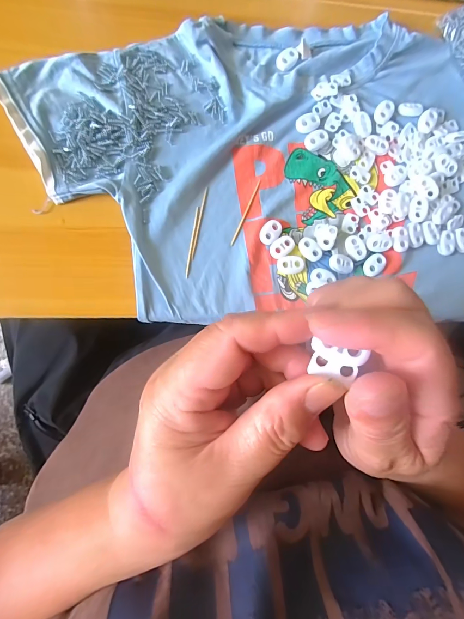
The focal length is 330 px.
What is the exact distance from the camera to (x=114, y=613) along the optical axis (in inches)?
5.63

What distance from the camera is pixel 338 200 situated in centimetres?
29.2

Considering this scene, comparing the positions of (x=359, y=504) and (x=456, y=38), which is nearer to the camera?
(x=359, y=504)

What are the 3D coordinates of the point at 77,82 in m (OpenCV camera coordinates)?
(-0.127, -0.187, 0.272)

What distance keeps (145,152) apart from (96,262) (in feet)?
0.325

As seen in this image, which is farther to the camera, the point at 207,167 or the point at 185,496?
the point at 207,167

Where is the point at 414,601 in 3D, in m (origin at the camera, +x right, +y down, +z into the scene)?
(0.077, 0.123, 0.140)

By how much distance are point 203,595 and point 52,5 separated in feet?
1.491

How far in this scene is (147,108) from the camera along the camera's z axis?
0.906ft

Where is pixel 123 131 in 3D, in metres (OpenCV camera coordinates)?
(-0.089, -0.146, 0.271)

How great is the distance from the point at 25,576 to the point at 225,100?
1.151ft

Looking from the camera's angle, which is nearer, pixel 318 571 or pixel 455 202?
pixel 318 571

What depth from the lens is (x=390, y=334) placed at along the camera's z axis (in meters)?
0.116

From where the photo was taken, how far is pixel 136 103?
0.901 feet

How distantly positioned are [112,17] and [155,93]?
13.0cm

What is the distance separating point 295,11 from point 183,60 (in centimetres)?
15.3

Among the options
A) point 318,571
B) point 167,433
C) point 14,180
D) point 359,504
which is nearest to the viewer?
point 167,433

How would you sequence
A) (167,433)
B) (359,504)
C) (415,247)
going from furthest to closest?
(415,247), (359,504), (167,433)

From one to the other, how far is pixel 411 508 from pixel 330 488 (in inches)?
1.71

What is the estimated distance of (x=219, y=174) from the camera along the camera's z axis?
11.09 inches

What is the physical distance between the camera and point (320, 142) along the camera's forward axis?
0.959ft

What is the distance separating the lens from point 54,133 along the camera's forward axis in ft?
0.871

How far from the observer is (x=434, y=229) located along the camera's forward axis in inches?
11.53
